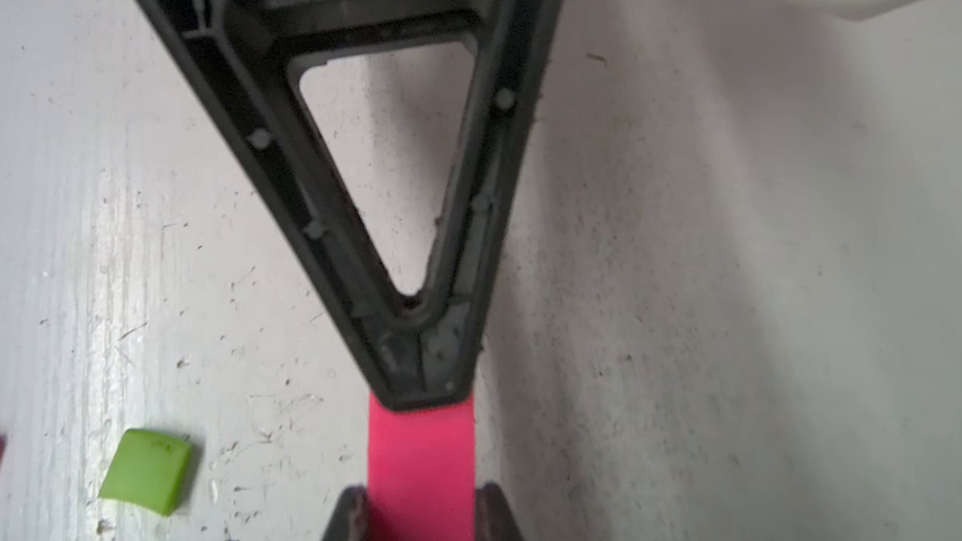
How wide does the hand have to open to take the green USB cap at <143, 478> (centimeters)? Number only.
1.9
